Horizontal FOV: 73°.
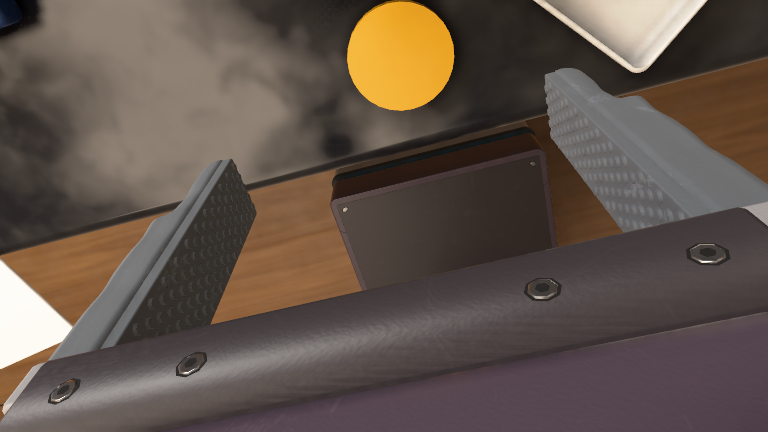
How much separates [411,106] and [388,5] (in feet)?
0.20

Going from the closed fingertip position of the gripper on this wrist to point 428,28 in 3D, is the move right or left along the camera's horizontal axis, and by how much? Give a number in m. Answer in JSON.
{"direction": "right", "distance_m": 0.024}

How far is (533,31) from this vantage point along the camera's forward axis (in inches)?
12.19

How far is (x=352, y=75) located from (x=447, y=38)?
6.0 centimetres

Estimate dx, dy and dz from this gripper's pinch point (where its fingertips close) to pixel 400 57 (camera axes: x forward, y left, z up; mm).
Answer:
(125, -7, 71)

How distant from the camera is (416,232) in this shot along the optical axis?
0.97 metres

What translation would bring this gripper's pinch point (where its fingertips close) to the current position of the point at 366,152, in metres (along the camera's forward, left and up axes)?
(0.165, 0.014, 0.019)

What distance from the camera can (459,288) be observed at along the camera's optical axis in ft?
0.24

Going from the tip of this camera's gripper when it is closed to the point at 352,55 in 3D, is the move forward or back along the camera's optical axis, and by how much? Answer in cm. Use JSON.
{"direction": "forward", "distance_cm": 12.4}

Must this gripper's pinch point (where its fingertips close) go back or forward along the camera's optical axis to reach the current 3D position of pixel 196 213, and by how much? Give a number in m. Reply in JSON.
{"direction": "back", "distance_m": 0.033}

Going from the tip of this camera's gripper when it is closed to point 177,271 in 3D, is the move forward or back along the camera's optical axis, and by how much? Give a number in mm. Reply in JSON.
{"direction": "back", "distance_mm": 51}

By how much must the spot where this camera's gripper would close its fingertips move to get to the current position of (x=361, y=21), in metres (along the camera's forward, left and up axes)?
(0.115, 0.015, 0.088)

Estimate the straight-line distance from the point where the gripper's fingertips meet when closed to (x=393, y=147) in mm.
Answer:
165

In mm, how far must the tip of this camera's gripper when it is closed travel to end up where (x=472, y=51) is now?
160

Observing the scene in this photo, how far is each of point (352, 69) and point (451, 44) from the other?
0.06 m

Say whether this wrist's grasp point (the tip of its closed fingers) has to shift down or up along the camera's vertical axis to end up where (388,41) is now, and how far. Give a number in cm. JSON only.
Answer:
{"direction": "up", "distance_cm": 7.9}

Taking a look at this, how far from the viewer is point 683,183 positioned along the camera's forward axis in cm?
9.7

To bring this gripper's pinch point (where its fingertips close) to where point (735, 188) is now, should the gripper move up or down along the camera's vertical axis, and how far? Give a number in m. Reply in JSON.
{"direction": "down", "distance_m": 0.019}

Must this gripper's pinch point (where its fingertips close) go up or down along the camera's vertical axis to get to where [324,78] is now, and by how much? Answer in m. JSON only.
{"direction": "up", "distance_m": 0.062}

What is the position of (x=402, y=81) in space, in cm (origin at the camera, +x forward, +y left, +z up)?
(31.6, -1.1, 8.2)
